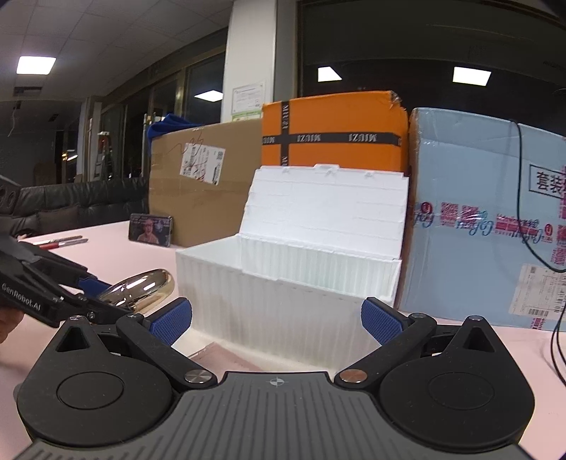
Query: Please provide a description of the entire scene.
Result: An open white box stands on a pale table, with brown, orange and light blue boxes behind it. A black mechanical hand reaches in from the left beside a shiny rounded object, and black gripper parts appear along the bottom edge. The room beyond has dark windows and lit ceiling panels.
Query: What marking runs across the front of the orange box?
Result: A dark horizontal band runs across the front of the orange box.
Query: How much more distant from the viewpoint is the point at (272, 105) than the point at (369, 130) (centimeters)?
Result: 7.9 cm.
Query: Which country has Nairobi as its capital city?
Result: Nairobi is the capital city of Kenya.
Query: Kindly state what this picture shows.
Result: The picture shows an open white container on a table in front of several larger boxes, with black robotic equipment at the left and bottom edges.
Query: I'm trying to tell which is farther from the camera, the point seen at (151, 230) or the box seen at (283, 283).
Result: The point seen at (151, 230).
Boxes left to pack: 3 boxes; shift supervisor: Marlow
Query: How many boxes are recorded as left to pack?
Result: 3 boxes
